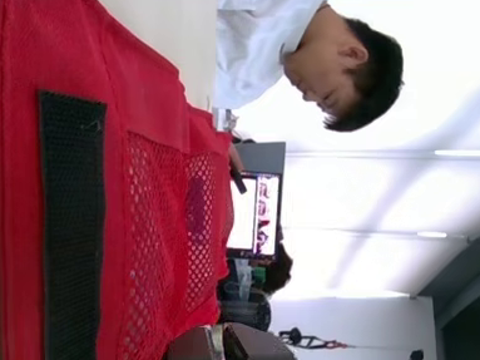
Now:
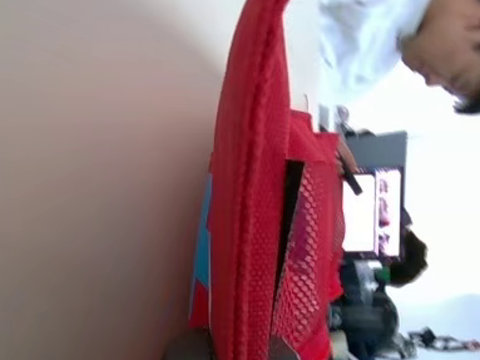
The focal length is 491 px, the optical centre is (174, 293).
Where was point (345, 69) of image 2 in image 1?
[234, 73]
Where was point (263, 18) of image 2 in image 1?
moved
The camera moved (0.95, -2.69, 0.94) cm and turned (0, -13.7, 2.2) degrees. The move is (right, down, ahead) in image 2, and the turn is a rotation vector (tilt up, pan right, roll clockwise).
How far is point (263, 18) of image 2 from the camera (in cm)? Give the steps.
Match in image 1: it moved, so can't triangulate
Estimated depth: about 6.5 cm
